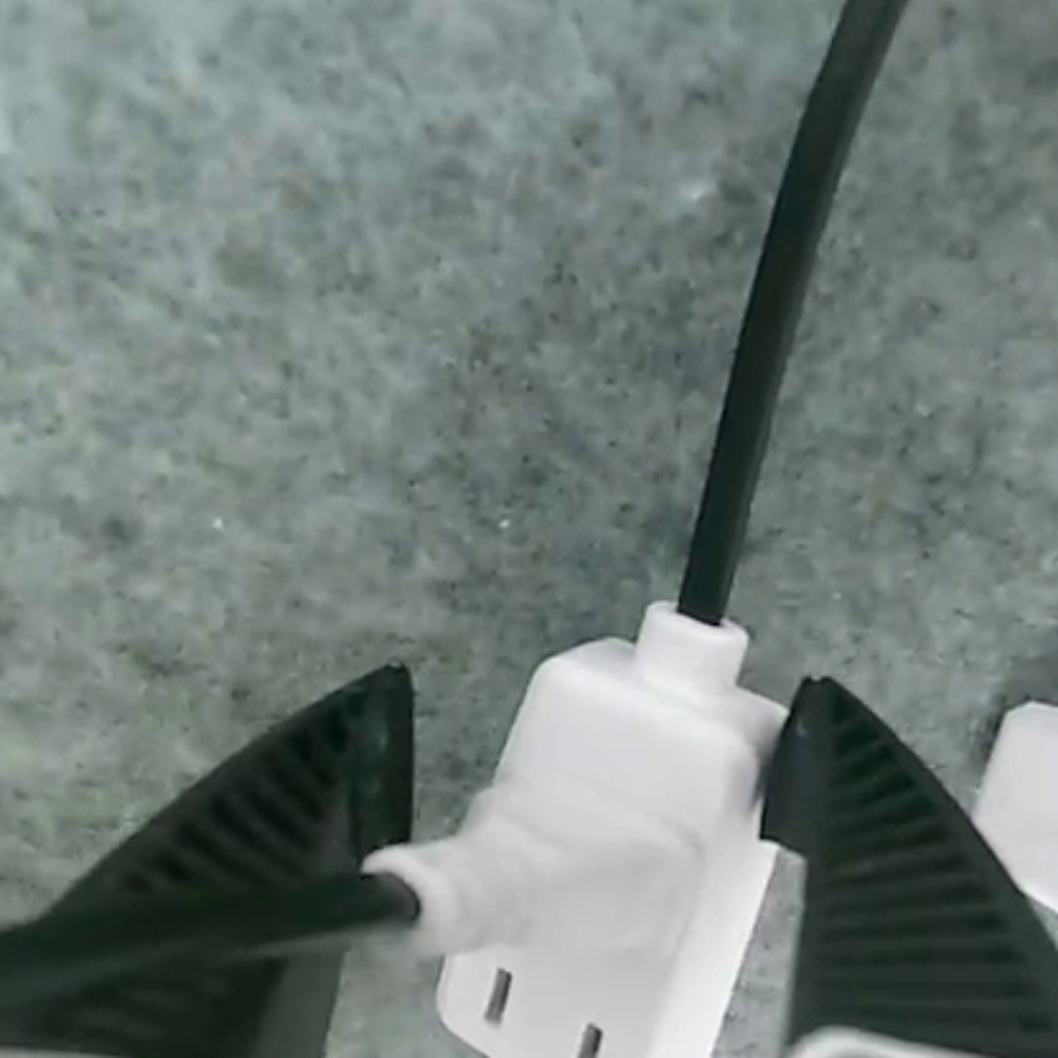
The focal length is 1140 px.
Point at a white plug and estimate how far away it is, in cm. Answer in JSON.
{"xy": [591, 904], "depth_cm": 11.0}
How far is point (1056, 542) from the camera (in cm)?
14.2
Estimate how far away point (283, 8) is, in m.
0.116
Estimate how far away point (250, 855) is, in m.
0.099
